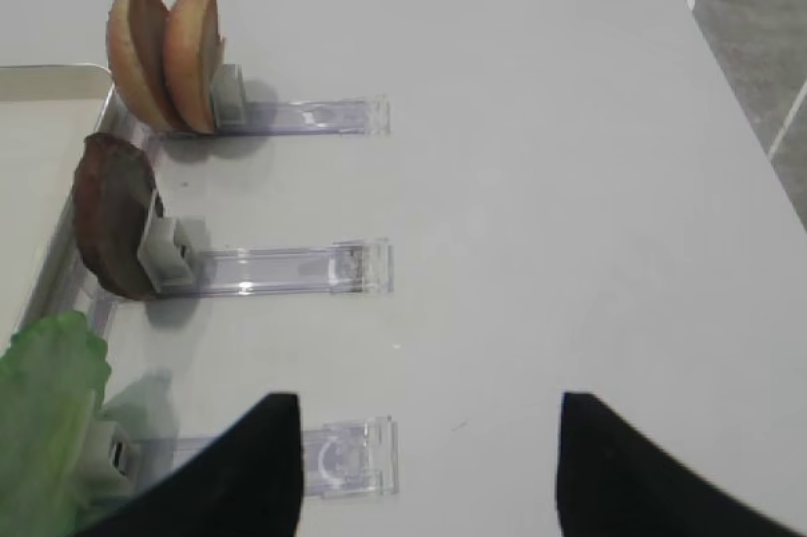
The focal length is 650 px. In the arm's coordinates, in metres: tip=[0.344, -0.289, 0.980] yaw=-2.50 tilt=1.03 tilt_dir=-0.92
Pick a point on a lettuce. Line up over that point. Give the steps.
Lettuce: pixel (47, 428)
Where the gripper would land: below the image
Error right in the image: about -0.155 m
Error up in the image: about 0.065 m
Image right, in the arm's axes = (cos(yaw), sin(yaw)) = (cos(-2.50), sin(-2.50)) = (-0.801, -0.598)
Image up, in the arm's axes = (-sin(yaw), cos(yaw)) = (0.598, -0.801)
Move = error right * image right + error up * image up = -0.155 * (-0.801, -0.598) + 0.065 * (0.598, -0.801) = (0.163, 0.041) m
Goal = tip + move = (0.344, -0.289) + (0.163, 0.041) = (0.507, -0.248) m
Distance to move = sqrt(0.163^2 + 0.041^2) = 0.168 m
Lined up already (within 0.02 m)? 0.168 >= 0.02, so no
